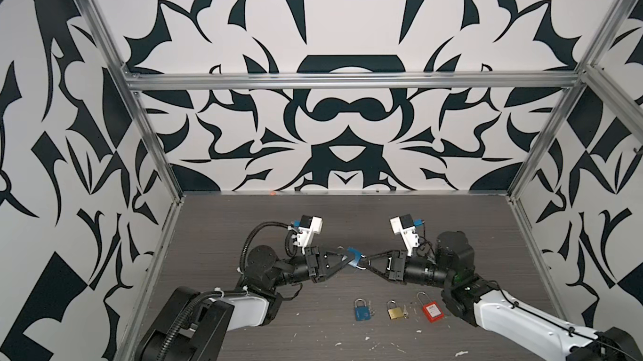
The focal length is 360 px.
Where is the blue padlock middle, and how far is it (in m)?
(363, 312), 0.950 m
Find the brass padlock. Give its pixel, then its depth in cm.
(394, 311), 96.5 cm
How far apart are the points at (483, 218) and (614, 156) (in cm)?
42.6
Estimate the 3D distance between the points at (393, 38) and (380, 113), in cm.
21.3
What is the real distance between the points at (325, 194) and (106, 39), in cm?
75.2
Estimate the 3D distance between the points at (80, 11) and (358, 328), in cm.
99.5
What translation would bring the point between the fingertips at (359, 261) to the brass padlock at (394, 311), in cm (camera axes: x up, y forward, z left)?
-15.2, 18.8, -11.0
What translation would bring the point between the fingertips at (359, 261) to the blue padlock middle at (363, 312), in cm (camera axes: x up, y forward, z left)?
-15.1, 17.3, -2.3
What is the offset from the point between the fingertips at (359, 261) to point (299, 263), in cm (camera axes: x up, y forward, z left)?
-0.3, -2.3, 12.9
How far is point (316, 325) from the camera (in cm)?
94.0
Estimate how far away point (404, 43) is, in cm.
89.5
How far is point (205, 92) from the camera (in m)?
0.992
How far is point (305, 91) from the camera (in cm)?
99.3
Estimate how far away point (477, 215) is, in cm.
123.0
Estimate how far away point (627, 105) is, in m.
0.799
